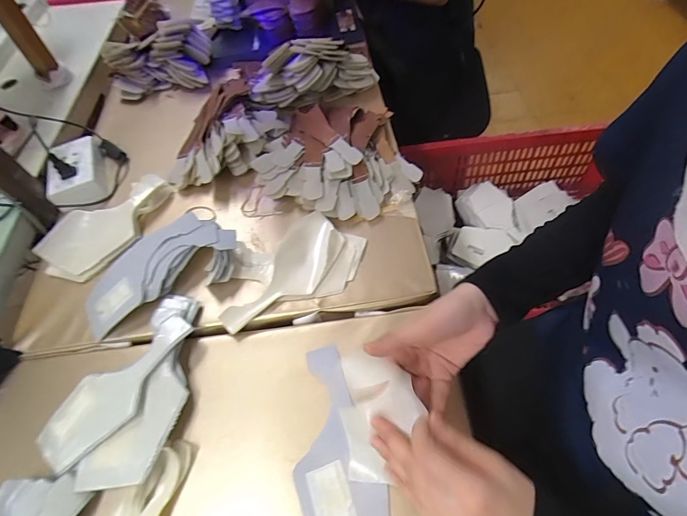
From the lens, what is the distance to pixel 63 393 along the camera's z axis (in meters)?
0.446

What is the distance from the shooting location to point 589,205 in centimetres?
39.8

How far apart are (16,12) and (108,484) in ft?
2.488

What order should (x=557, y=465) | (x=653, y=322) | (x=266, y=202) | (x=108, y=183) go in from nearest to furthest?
(x=653, y=322) < (x=557, y=465) < (x=266, y=202) < (x=108, y=183)

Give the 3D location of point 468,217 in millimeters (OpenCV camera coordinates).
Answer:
(287, -93, 871)

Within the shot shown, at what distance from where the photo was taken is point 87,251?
0.510 m

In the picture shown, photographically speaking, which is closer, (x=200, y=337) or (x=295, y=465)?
(x=295, y=465)

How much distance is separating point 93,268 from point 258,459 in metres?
0.338

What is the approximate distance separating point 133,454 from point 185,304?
0.532 ft

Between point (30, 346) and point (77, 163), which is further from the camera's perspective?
point (77, 163)

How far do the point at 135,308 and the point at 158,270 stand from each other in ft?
0.173

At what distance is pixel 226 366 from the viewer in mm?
432

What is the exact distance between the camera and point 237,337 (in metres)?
0.449

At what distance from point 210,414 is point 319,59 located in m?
0.526

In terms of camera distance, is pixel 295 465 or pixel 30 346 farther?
pixel 30 346

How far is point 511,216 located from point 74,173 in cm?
83.8

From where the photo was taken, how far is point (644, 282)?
10.85 inches

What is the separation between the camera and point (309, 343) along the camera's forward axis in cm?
43.8

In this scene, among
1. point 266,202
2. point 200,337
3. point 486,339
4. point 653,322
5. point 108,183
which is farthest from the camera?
point 108,183

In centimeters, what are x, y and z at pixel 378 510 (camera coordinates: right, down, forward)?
(3.2, 22.7, 34.1)

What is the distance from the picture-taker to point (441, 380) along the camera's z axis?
0.354 m

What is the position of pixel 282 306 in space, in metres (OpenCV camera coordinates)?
(-0.074, 0.059, 0.459)

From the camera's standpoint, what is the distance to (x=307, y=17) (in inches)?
28.56
